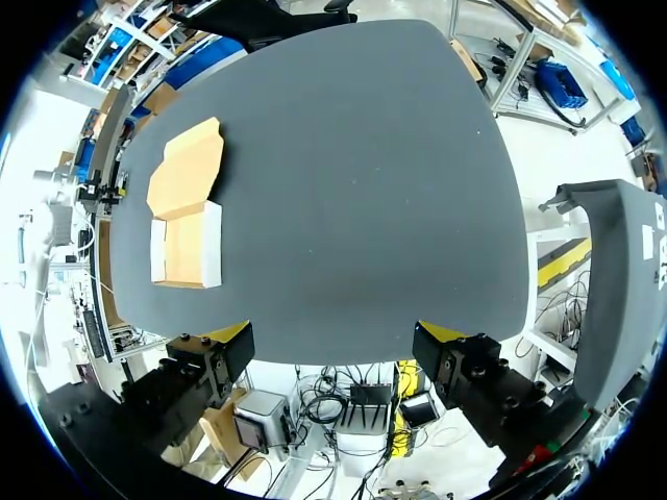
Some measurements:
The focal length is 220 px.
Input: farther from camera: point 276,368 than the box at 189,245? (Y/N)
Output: Y.
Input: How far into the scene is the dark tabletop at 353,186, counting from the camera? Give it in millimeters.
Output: The depth is 292 mm.
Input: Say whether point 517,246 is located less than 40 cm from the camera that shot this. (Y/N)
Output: Y.
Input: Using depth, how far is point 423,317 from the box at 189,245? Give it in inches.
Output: The distance is about 17.0 in.
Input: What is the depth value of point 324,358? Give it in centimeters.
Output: Close to 29.7 cm.
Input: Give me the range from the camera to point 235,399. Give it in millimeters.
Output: I'd estimate 1039 mm.
